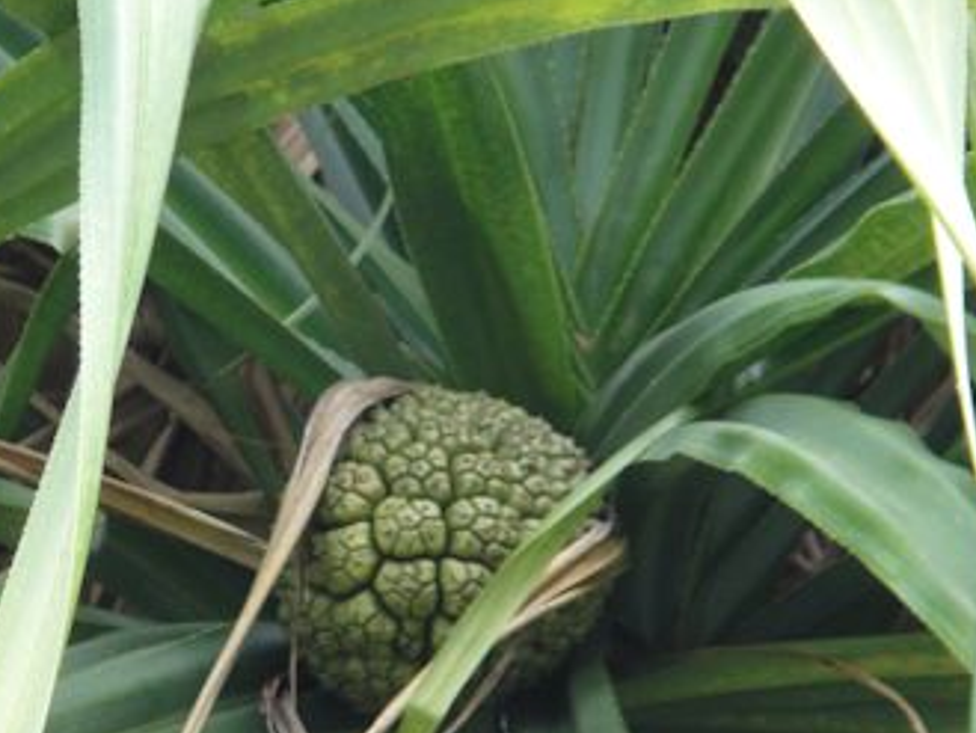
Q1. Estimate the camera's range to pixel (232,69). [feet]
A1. 6

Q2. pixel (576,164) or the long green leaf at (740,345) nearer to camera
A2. long green leaf at (740,345)

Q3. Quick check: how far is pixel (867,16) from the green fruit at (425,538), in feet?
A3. 2

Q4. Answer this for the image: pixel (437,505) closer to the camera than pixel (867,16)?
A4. no

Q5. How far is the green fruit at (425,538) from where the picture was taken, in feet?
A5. 7

